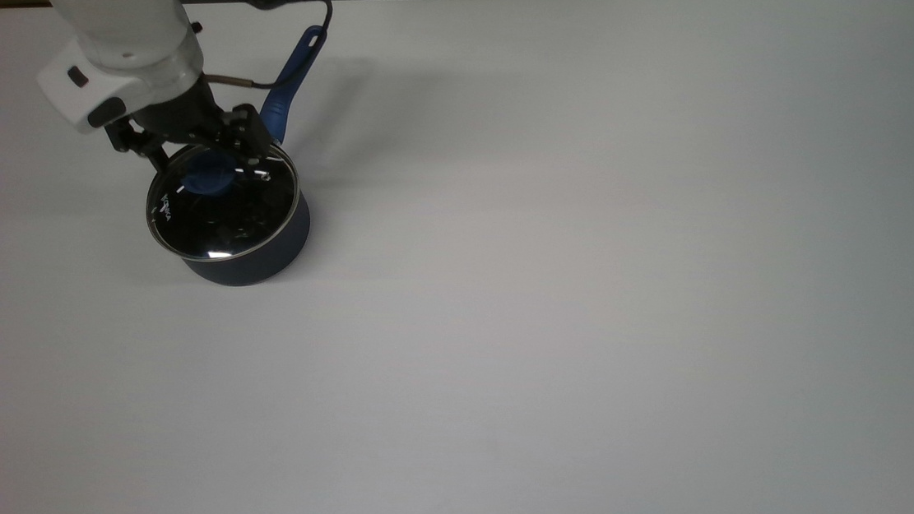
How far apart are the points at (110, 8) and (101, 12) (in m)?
0.008
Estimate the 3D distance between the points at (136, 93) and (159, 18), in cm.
7.3
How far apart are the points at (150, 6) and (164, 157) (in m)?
0.27
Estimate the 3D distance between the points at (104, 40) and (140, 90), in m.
0.05
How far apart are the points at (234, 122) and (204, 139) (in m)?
0.04
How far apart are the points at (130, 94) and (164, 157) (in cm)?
19.5
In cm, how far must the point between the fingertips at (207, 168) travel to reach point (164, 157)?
4.5
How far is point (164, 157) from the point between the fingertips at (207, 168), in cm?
4.5
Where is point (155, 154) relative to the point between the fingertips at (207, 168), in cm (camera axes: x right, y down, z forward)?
-4.0, -1.0, -3.5
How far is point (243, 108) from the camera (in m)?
0.72
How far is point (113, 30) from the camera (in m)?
0.55
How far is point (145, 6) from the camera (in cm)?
55.0
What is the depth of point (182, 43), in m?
0.61
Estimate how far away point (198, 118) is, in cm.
68.5
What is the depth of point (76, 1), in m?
0.52
